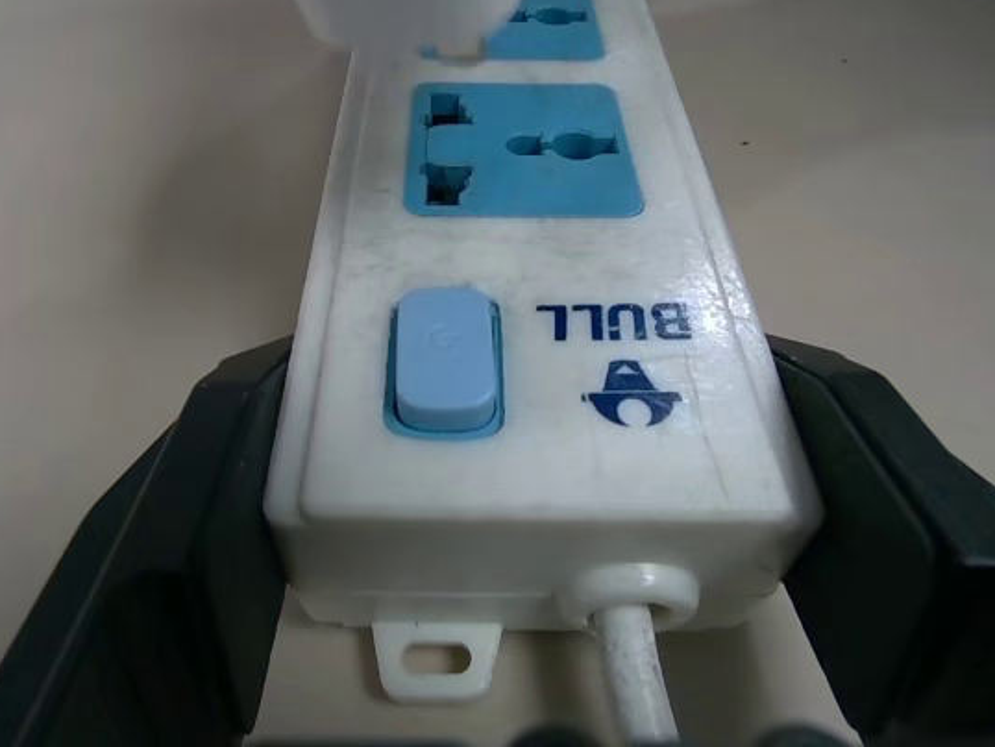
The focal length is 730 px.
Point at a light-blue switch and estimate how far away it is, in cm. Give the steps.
Position in the image: (444, 350)
Endpoints: (394, 359), (496, 359)
Apparent span = 496 - 394 = 102 px
Real span: about 1.1 cm
Distance = focal length * real span / apparent span = 730 * 1.1 / 102 = 7.9 cm
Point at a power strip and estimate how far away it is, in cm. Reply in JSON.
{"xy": [535, 428], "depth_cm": 7.9}
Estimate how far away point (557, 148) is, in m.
0.115
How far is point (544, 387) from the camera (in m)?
0.082
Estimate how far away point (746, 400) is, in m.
0.080
